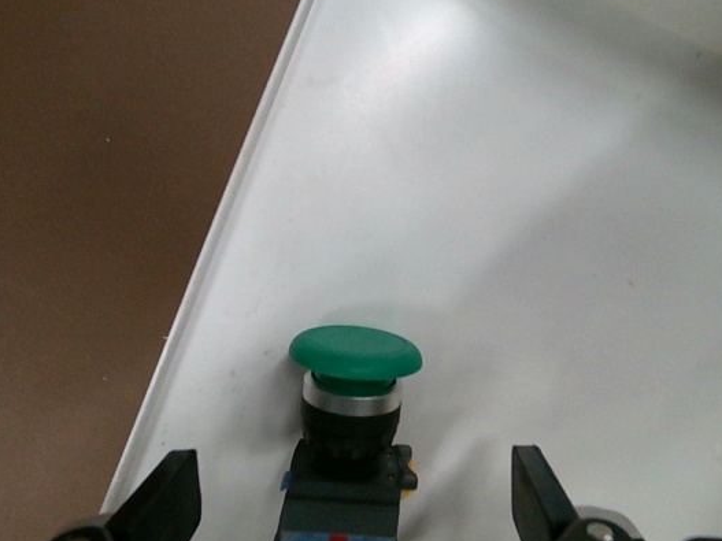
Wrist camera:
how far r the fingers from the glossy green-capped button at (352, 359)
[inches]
1.5 in
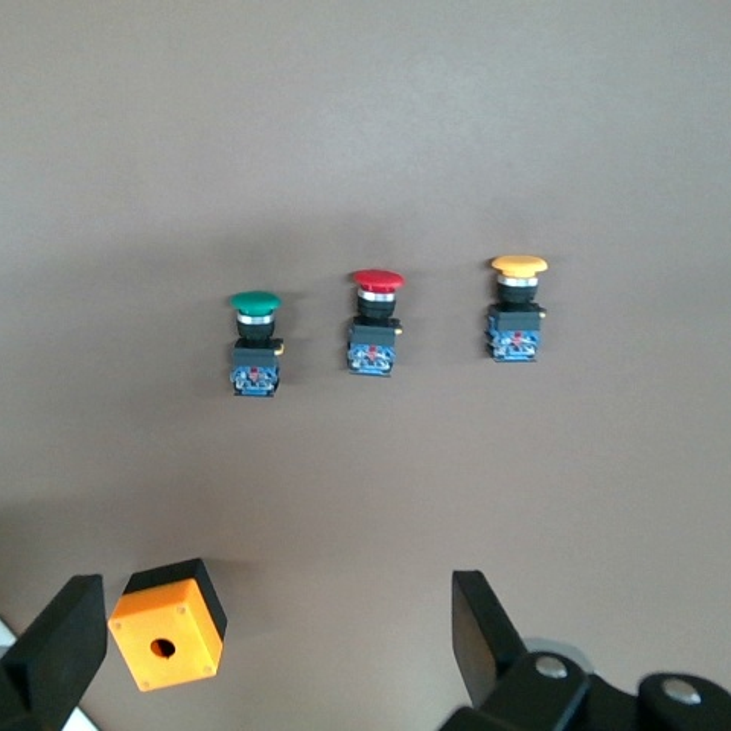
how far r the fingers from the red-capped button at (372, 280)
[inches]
11.9 in
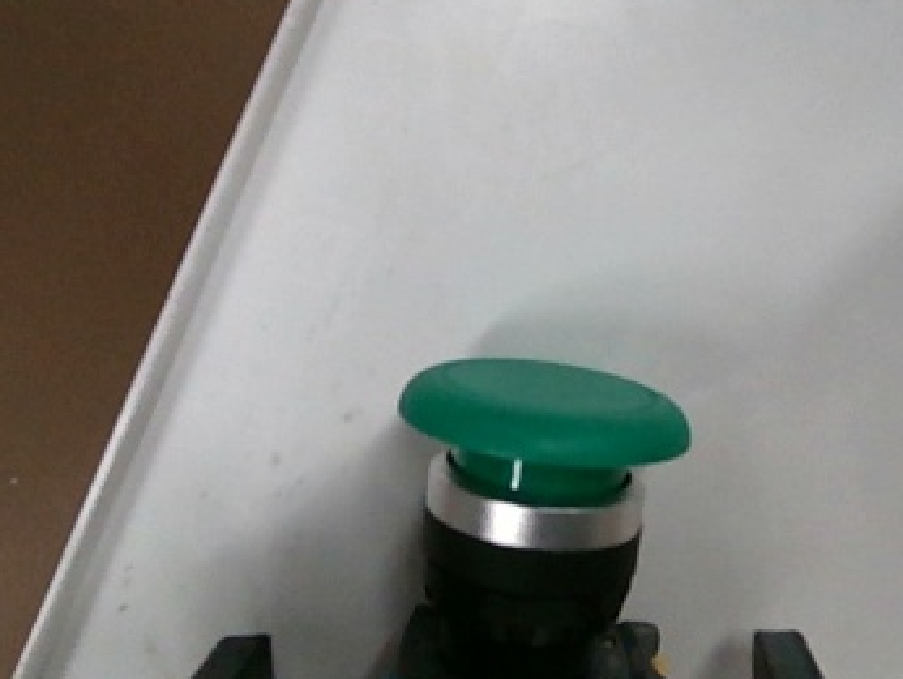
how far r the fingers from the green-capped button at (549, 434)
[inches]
2.3 in
